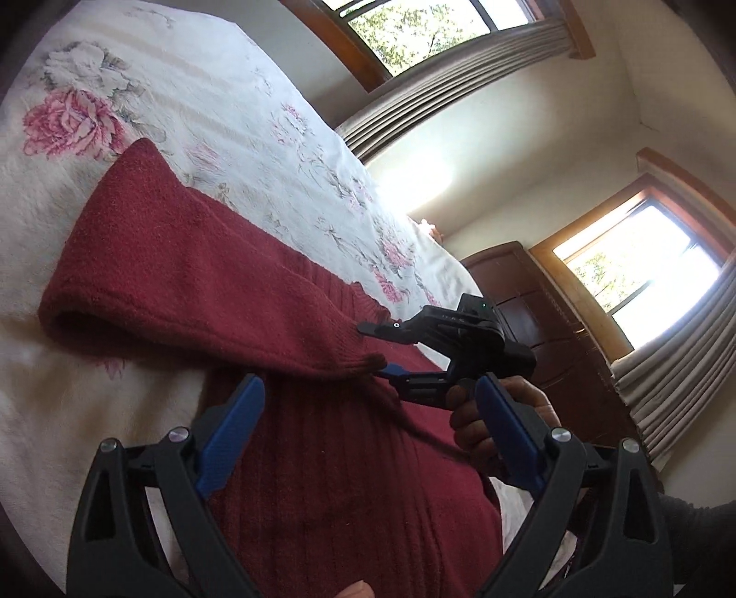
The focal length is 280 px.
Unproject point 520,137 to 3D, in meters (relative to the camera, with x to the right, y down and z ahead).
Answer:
(1.153, -1.263, 1.668)

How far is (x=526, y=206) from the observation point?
1.911m

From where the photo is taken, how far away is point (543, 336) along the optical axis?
4.020 feet

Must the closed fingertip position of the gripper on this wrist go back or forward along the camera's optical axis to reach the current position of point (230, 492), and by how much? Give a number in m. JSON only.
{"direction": "back", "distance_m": 0.025}

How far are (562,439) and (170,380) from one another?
0.169 metres

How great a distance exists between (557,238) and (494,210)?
2.138 ft

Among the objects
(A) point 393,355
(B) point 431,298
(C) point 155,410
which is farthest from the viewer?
(B) point 431,298

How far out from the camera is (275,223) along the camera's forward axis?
343 mm

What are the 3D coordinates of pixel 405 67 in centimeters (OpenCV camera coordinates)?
(23.8, -153.6, 136.9)

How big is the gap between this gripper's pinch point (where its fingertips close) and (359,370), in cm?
11.6

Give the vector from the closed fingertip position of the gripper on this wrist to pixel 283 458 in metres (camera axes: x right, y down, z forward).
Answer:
(-0.053, 0.061, 0.019)

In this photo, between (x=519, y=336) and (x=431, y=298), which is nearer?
(x=431, y=298)

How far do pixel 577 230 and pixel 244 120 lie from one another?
1.991 meters

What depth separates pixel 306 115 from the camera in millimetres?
889

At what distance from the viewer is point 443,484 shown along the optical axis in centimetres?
28.0

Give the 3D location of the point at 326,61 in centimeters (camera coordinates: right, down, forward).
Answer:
(-25.8, -144.2, 122.1)

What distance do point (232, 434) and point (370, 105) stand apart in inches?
69.08

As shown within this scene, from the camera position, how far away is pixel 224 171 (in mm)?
285

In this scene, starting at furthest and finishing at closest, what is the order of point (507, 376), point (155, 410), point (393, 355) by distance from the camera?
point (393, 355), point (507, 376), point (155, 410)

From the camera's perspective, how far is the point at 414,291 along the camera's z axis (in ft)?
2.386

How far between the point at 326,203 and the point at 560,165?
93.89 inches

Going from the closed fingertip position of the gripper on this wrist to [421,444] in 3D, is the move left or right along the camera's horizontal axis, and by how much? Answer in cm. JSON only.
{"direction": "right", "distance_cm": 6.1}

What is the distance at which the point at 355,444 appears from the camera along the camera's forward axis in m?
0.213

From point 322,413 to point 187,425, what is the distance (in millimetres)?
114

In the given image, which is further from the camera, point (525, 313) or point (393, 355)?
point (525, 313)

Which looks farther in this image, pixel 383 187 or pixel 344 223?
pixel 383 187

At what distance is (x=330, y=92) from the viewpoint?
53.93 inches
